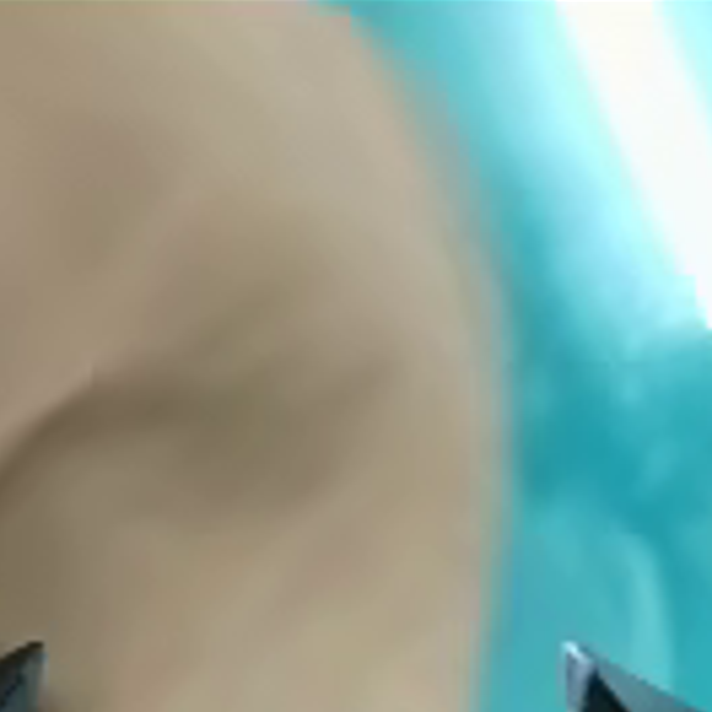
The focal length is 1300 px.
How far is the surface at [434, 51] from me, looking through this camera? Answer in m. Just the number.
Answer: 0.354
How far is the surface at [698, 676] from me, looking through this camera? Answer in m. Just the number.
Answer: 0.383
How far is the surface at [703, 320] from me, looking through this camera? Answer in m. Just the number.
Answer: 0.379
How far is the surface at [439, 83] from me, looking through this camera? Answer in m. Just the number.
Answer: 0.354
How far is the surface at [542, 202] from me, looking through this camera? Answer in m. Just the number.
Answer: 0.364
How far is the surface at [434, 67] from me, looking through this camera? Answer in m. Just the number.
Answer: 0.353
What depth does the camera see the surface at [579, 299] at? Answer in m. Just the number.
Answer: 0.367
